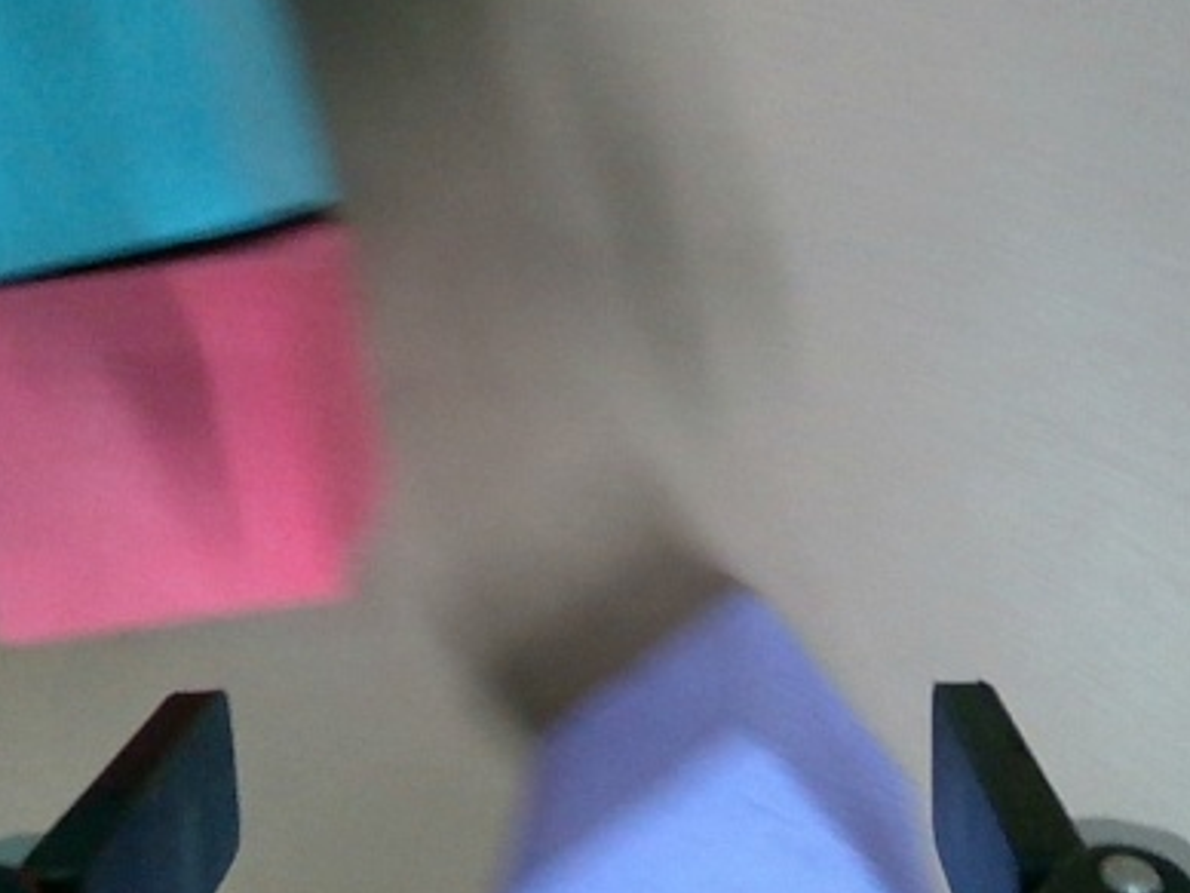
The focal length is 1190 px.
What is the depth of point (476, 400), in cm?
25.6
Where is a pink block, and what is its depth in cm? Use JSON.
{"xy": [154, 428], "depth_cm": 19.3}
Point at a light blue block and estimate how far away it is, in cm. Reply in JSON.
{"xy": [53, 81], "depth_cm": 18.7}
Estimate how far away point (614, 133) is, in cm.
24.5
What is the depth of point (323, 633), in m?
0.266
